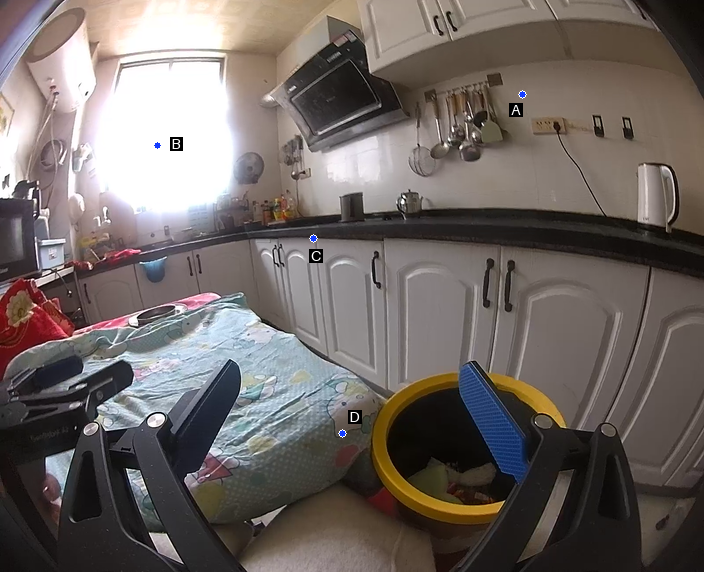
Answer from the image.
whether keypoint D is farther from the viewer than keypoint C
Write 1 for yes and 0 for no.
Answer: 0
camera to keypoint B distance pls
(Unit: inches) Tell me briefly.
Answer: Keypoint B sits about 64.2 in away.
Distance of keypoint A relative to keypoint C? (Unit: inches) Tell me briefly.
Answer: About 46.1 in apart.
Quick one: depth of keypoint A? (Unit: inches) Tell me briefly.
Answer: Roughly 29.6 in from the viewpoint.
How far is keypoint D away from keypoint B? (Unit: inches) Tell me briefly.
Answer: That's roughly 100.2 in.
